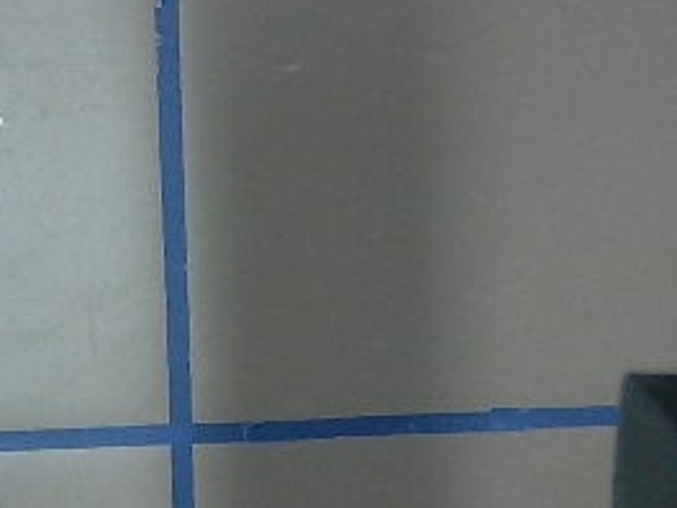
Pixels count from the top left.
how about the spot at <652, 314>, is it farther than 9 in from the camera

Yes.

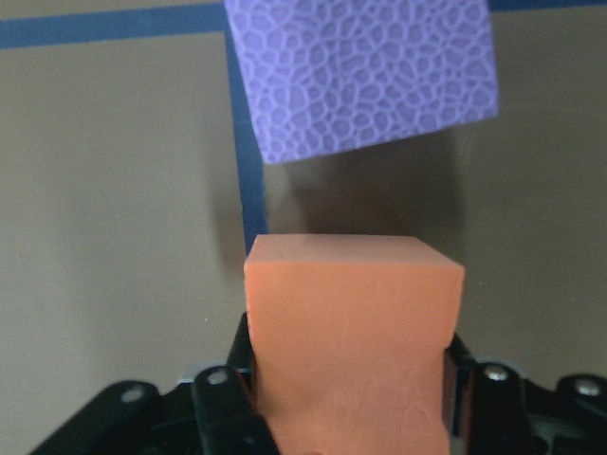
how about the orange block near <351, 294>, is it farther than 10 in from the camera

No.

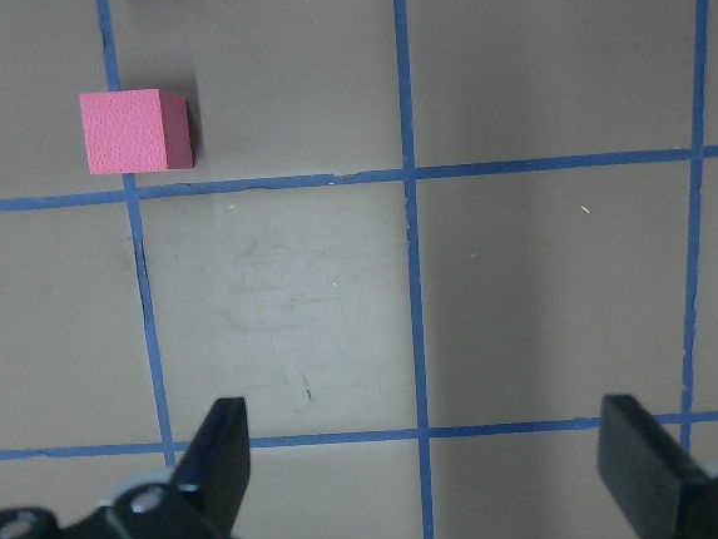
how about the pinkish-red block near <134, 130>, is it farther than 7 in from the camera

Yes.

